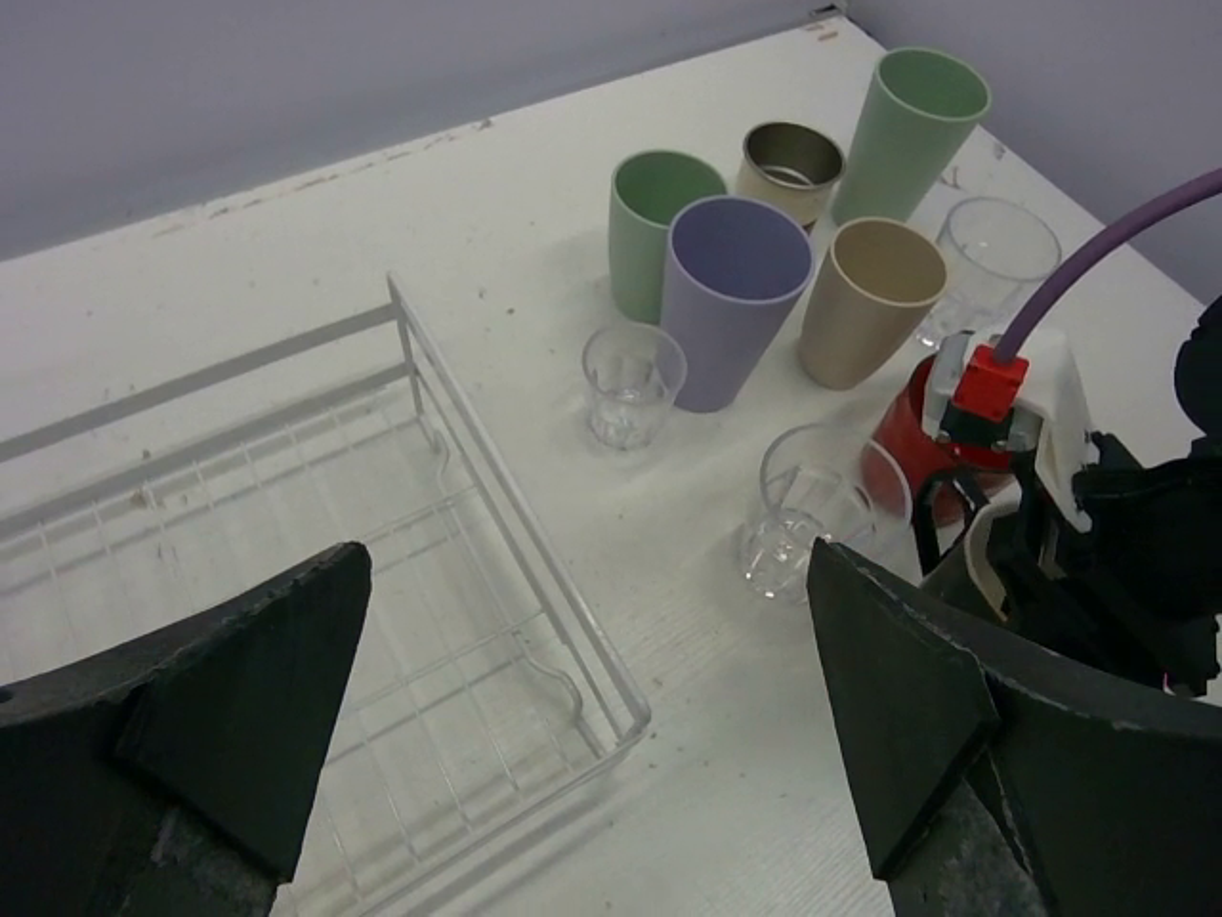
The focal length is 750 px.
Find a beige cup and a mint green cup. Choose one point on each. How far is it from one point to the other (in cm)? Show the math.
Beige cup: at (854, 297), depth ≈ 45.5 cm
Mint green cup: at (919, 85), depth ≈ 57.0 cm
Gap in the image plane ≈ 21.0 cm
Depth gap = 57.0 - 45.5 = 11.5 cm
Total distance = √(gap in the image plane² + depth gap²) = √(21.0² + 11.5²) = 23.9 cm
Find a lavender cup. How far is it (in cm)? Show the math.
Position in the image: (739, 258)
Opposite edges: (722, 407), (747, 199)
Span in pixels = √((747 - 722)² + (407 - 199)²) = 209 px
Real span ≈ 13.6 cm
Depth = focal length · real span / span in pixels = 750 · 13.6 / 209 = 48.8 cm
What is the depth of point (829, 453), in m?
0.43
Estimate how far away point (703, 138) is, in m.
0.67
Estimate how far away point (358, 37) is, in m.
0.57
